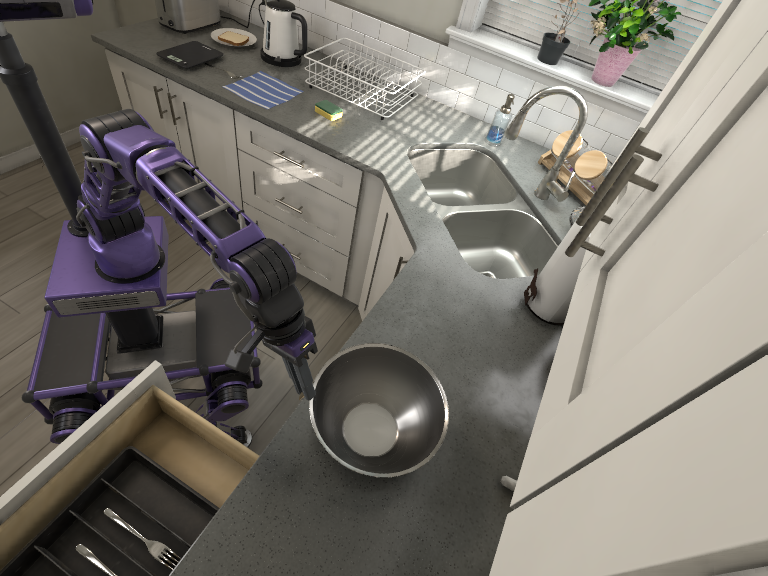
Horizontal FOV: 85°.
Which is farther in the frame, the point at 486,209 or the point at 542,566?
the point at 486,209

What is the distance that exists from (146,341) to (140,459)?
44.3 centimetres

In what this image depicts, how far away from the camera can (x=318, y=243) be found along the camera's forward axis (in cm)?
192.3

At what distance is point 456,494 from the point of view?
814 millimetres

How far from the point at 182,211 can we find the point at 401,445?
1.936 ft

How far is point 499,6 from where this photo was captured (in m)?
1.67

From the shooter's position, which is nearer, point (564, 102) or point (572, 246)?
point (572, 246)

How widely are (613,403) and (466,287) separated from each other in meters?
0.92

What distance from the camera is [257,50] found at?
1.93 meters

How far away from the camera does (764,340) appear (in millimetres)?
171

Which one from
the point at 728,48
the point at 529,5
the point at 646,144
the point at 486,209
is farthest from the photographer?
the point at 529,5

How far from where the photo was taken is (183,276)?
2.16 meters

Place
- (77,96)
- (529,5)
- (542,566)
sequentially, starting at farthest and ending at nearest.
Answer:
(77,96) > (529,5) > (542,566)

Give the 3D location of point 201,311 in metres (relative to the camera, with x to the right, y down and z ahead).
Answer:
(-0.604, 0.078, 1.392)

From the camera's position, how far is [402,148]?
1599 millimetres

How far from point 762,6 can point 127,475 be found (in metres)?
1.26

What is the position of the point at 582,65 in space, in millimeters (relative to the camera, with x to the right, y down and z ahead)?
(779, -873, 1650)

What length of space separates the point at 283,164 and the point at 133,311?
2.791 ft

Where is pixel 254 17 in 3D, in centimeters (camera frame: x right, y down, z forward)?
(-64.3, -134.4, 208.9)

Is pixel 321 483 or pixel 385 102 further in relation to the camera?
pixel 385 102

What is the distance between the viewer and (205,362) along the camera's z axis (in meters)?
1.28

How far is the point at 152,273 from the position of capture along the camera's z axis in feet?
3.46

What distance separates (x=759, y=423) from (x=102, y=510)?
1.08 meters
